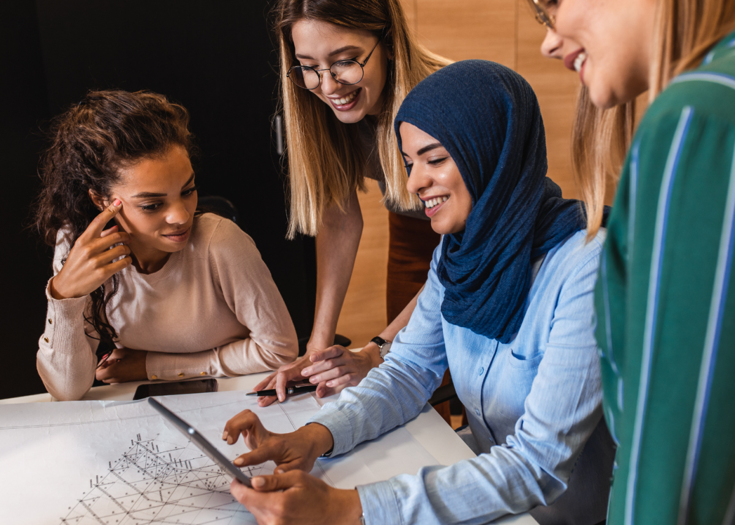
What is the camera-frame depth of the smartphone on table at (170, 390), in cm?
110.5
